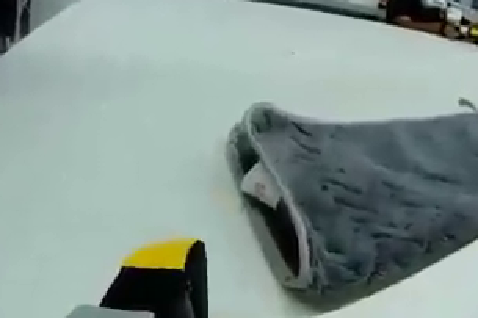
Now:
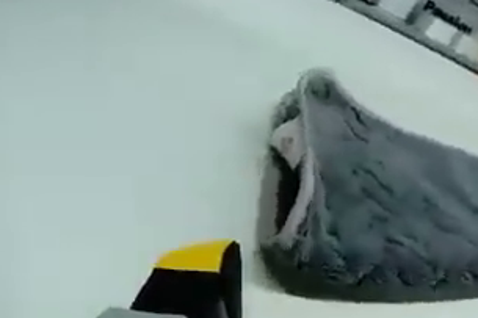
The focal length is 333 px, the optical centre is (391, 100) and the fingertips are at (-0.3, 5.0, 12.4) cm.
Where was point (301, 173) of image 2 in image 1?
[290, 216]
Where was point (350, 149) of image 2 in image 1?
[309, 166]
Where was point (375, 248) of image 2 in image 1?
[371, 248]
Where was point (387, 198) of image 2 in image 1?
[357, 197]
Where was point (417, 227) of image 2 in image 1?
[394, 215]
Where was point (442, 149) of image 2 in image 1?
[385, 127]
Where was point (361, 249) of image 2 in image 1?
[362, 255]
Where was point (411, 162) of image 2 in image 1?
[361, 152]
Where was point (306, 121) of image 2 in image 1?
[267, 162]
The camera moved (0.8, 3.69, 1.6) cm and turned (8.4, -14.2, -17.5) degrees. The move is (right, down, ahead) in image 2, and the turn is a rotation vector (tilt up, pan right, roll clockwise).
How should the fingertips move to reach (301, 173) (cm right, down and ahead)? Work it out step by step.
Same point in image 1: (290, 216)
Lens distortion: significant, but it mostly cancels in the depth
With the camera's turn undone = (290, 216) rotated by (-8.4, 14.2, 17.5) degrees = (334, 241)
Parallax in y = 241 − 173 = 68 px
Pixels from centre = 241 − 100 = 141 px
Depth = (focal length × move down − pixels from centre × move ahead) ÷ parallax = (333 × 3.69 − 141 × 1.6) ÷ 68 = (1228.77 − 225.6) ÷ 68 = 1003.17 ÷ 68 = 14.8 cm
Right of the camera ≈ -4.1 cm
Down from the camera ≈ 3.4 cm
Offset = (right, down, depth) − fingertips = (-4.1, 3.4, 14.8) − (-0.3, 5.0, 12.4) = (-3.8, -1.6, 2.4) cm
Between the fingers? no
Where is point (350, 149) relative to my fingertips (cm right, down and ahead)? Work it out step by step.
Same point in image 1: (309, 166)
Lens distortion: small
With the camera's turn undone = (309, 166) rotated by (-8.4, 14.2, 17.5) degrees = (367, 199)
Parallax in y = 199 − 149 = 50 px
Pixels from centre = 199 − 100 = 99 px
Depth = (focal length × move down − pixels from centre × move ahead) ÷ parallax = (333 × 3.69 − 99 × 1.6) ÷ 50 = (1228.77 − 158.4) ÷ 50 = 1070.37 ÷ 50 = 21.4 cm
Right of the camera = (x − centre x) × depth ÷ focal length = (350 − 391) × 21.4 ÷ 333 = -2.6 cm
Down from the camera = (y − centre y) × depth ÷ focal length = (149 − 100) × 21.4 ÷ 333 = 3.1 cm
Offset = (right, down, depth) − fingertips = (-2.6, 3.1, 21.4) − (-0.3, 5.0, 12.4) = (-2.3, -1.9, 9.0) cm
Between the fingers? no
